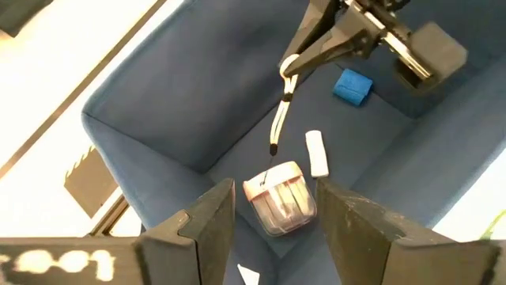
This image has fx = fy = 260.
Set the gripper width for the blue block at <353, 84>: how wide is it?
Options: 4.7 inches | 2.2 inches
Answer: 2.2 inches
